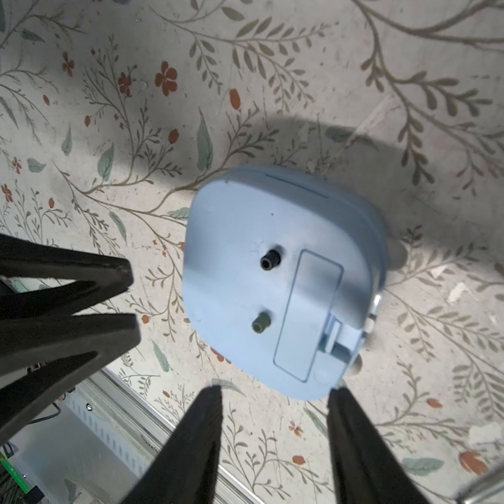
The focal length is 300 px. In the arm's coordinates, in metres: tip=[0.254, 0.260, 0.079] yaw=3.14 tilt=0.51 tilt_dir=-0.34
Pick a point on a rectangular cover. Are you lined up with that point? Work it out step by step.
Rectangular cover: at (308, 314)
Spot straight below the gripper: (317, 341)
Gap right in the picture ≈ -0.004 m
Gap up in the picture ≈ 0.011 m
Picture right, in the arm's axes = (cos(yaw), sin(yaw)) = (cos(3.14), sin(3.14)) = (-1.000, 0.002)
Picture up, in the arm's axes = (-sin(yaw), cos(yaw)) = (-0.002, -1.000)
Move = gap right × picture right + gap up × picture up = -0.004 × (-1.000, 0.002) + 0.011 × (-0.002, -1.000) = (0.004, -0.011) m
New position = tip + move = (0.254, 0.260) + (0.004, -0.011) = (0.258, 0.249) m
Distance to move = √(0.004² + (-0.011)²) = 0.012 m
Lined up (within 0.02 m)? 0.012 < 0.02, so yes
